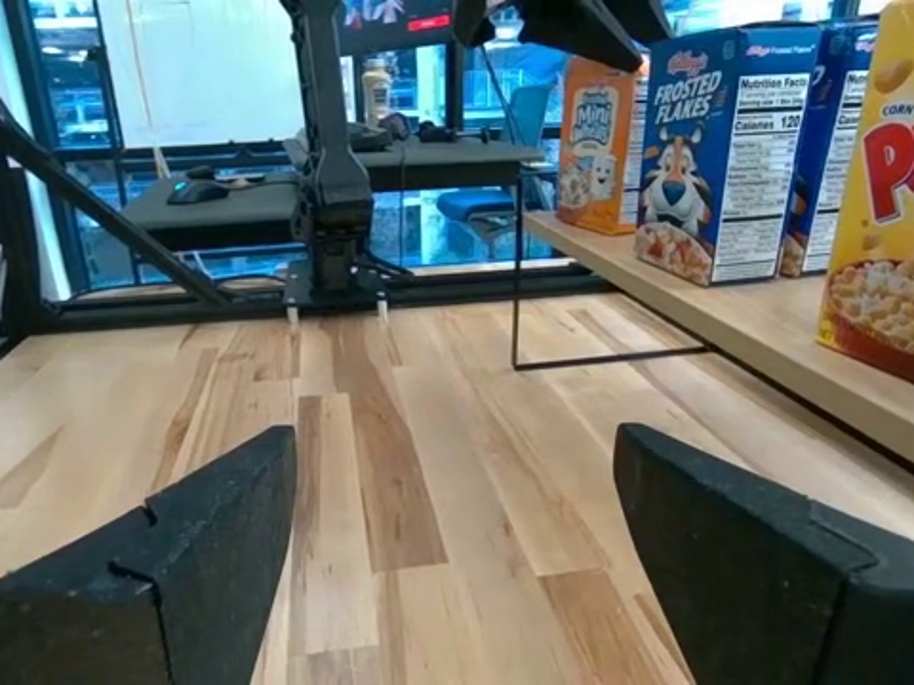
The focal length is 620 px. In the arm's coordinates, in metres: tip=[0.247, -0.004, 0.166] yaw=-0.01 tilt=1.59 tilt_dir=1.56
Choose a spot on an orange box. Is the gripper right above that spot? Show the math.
Orange box: at (606, 92)
Going straight down, the gripper lands: below the picture
Gap right in the picture ≈ 0.130 m
Gap up in the picture ≈ 0.359 m
Picture right, in the arm's axes = (cos(yaw), sin(yaw)) = (cos(-0.01), sin(-0.01)) = (1.000, -0.010)
Picture up, in the arm's axes = (-sin(yaw), cos(yaw)) = (0.010, 1.000)
Move = gap right × picture right + gap up × picture up = 0.130 × (1.000, -0.010) + 0.359 × (0.010, 1.000) = (0.134, 0.358) m
Target = tip + move = (0.247, -0.004) + (0.134, 0.358) = (0.381, 0.354) m
Distance to move = √(0.134² + 0.358²) = 0.382 m
Lined up (within 0.02 m)? 0.382 ≥ 0.02, so no
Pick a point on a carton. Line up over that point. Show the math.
Carton: at (846, 44)
Going straight down, the gripper lands: below the picture
Gap right in the picture ≈ 0.198 m
Gap up in the picture ≈ 0.220 m
Picture right, in the arm's axes = (cos(yaw), sin(yaw)) = (cos(-0.01), sin(-0.01)) = (1.000, -0.010)
Picture up, in the arm's axes = (-sin(yaw), cos(yaw)) = (0.010, 1.000)
Move = gap right × picture right + gap up × picture up = 0.198 × (1.000, -0.010) + 0.220 × (0.010, 1.000) = (0.200, 0.218) m
Target = tip + move = (0.247, -0.004) + (0.200, 0.218) = (0.447, 0.214) m
Distance to move = √(0.200² + 0.218²) = 0.296 m
Lined up to begin with (within 0.02 m)? 0.296 ≥ 0.02, so no
